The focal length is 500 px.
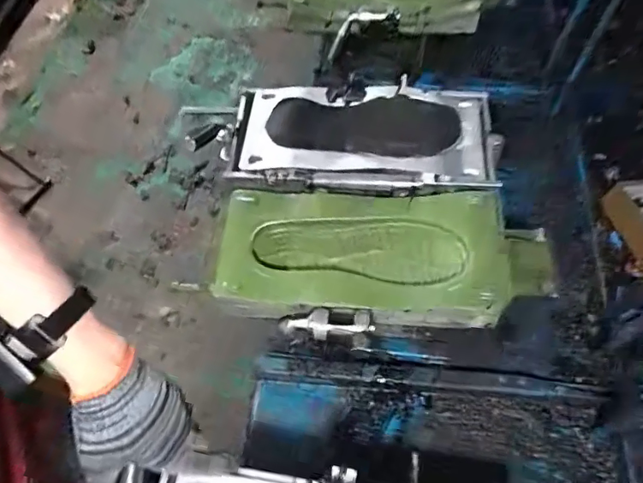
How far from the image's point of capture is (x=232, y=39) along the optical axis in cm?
244.1

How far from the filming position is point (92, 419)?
45.7 centimetres

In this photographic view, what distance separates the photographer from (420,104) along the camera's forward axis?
809 millimetres

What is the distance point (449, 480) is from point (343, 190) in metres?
0.427

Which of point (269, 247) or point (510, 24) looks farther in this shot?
point (510, 24)

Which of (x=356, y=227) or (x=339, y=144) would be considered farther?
(x=339, y=144)

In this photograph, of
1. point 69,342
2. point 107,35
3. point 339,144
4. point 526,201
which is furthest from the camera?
point 107,35

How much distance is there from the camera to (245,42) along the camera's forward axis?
2433 mm

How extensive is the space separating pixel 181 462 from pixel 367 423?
29.8cm

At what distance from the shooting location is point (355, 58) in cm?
117.1

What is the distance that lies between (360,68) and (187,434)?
91.6cm

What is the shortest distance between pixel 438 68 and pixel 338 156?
1.535 feet

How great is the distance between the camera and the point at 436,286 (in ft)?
2.085

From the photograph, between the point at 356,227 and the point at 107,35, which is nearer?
the point at 356,227

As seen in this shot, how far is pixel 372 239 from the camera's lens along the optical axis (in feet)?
2.322

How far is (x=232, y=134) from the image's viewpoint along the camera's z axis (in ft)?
2.723

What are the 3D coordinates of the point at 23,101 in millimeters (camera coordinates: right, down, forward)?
(-1304, -611, 2212)

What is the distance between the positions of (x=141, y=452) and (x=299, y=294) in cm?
25.9

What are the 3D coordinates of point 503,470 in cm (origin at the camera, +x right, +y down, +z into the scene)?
(24.9, 31.4, 67.9)

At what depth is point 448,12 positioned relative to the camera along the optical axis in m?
0.931

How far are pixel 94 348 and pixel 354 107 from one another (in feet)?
1.760

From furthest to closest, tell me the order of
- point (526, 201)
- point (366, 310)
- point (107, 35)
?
1. point (107, 35)
2. point (526, 201)
3. point (366, 310)

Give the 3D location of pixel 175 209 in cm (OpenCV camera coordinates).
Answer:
(-53.0, -11.5, 181.9)
